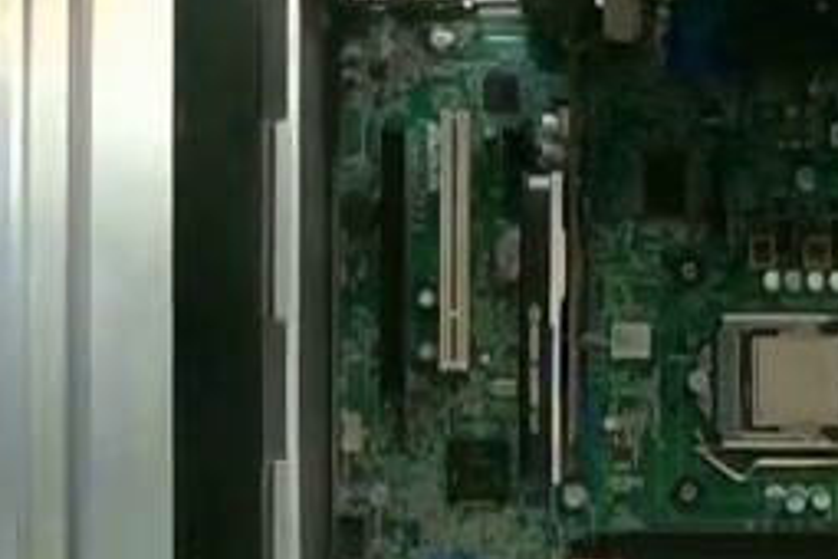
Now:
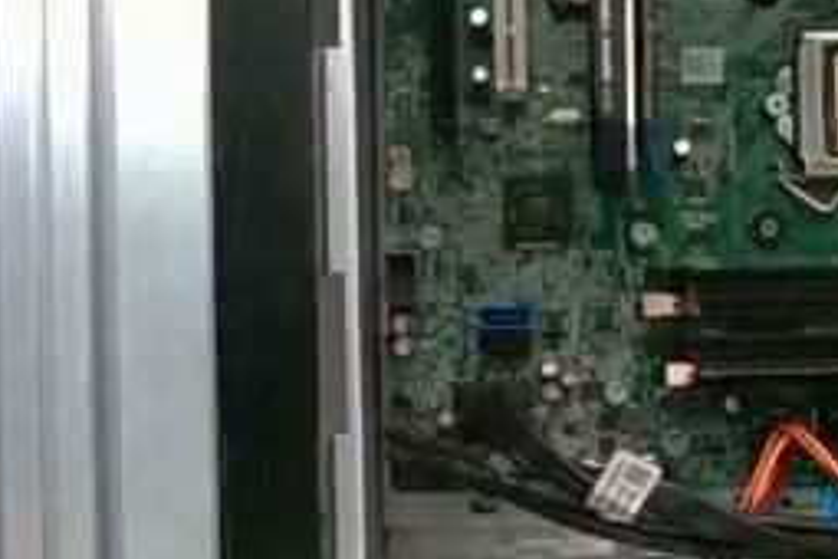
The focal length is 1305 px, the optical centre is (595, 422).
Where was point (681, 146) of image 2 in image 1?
[610, 415]
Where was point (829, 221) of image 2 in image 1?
[744, 488]
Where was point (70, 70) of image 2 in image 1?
[48, 321]
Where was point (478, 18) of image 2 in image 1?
[425, 295]
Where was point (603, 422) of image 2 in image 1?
out of view
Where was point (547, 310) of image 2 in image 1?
out of view
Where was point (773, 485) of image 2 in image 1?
out of view
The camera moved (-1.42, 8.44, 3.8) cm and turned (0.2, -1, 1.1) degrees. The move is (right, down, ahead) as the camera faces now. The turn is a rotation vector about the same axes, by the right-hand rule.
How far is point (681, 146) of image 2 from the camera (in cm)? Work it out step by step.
Same point in image 1: (610, 415)
Lens distortion: small
With the camera's turn undone = (610, 415) rotated by (-0.2, 1, -1.1) degrees = (633, 419)
Parallax in y = 419 − 146 = 273 px
Pixels from centre = 419 − 422 = -3 px
Depth = (focal length × move down − pixels from centre × move ahead) ÷ parallax = (1305 × 8.44 − (-3) × 3.8) ÷ 273 = (11014.2 − (-11.4)) ÷ 273 = 11025.6 ÷ 273 = 40.4 cm
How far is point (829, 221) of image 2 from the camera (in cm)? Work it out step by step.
Same point in image 1: (744, 488)
Lens distortion: small
With the camera's turn undone = (744, 488) rotated by (-0.2, 1, -1.1) degrees = (768, 490)
Parallax in y = 490 − 221 = 269 px
Pixels from centre = 490 − 422 = 68 px
Depth = (focal length × move down − pixels from centre × move ahead) ÷ parallax = (1305 × 8.44 − 68 × 3.8) ÷ 269 = (11014.2 − 258.4) ÷ 269 = 10755.8 ÷ 269 = 40.0 cm
